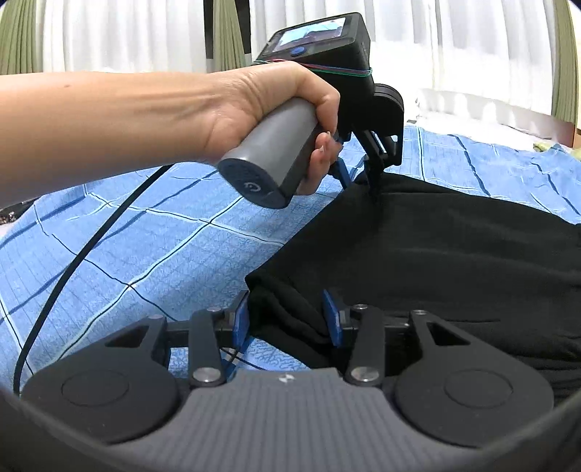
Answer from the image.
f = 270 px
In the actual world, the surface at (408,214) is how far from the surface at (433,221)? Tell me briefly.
Between the surface at (408,214) and the surface at (433,221), the distance is 2.5 cm.
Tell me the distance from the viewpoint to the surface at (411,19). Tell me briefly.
The range from the camera to the surface at (411,19) is 105.5 cm.
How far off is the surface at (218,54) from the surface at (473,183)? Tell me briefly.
The surface at (218,54) lies at a distance from the surface at (473,183) of about 176.5 cm.
